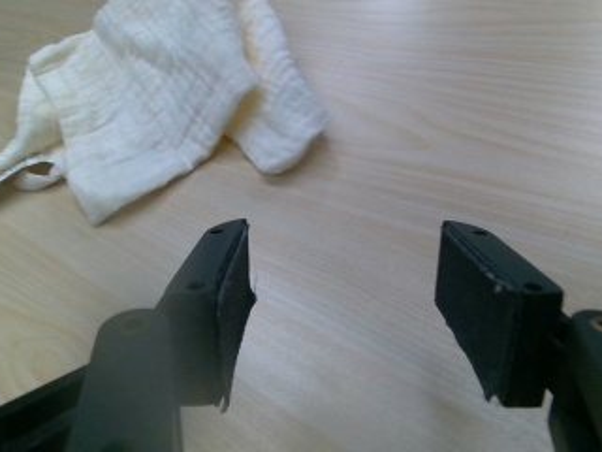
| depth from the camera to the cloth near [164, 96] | 229 millimetres. |
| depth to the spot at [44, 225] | 211 millimetres. |
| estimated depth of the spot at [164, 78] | 230 millimetres. |
